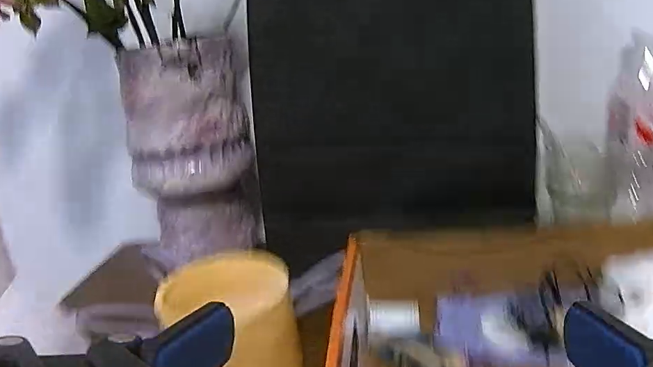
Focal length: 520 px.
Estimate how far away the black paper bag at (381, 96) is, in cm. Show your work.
Physical size ≈ 24.8 cm
Endpoints: (253, 105), (536, 86)
Size in the image = √((536 - 253)² + (105 - 86)²) = 284 px
Distance = focal length × physical size / size in the image = 520 × 24.8 / 284 = 45.4 cm
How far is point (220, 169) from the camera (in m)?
0.48
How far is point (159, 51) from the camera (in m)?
0.42
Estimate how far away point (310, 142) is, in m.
0.46
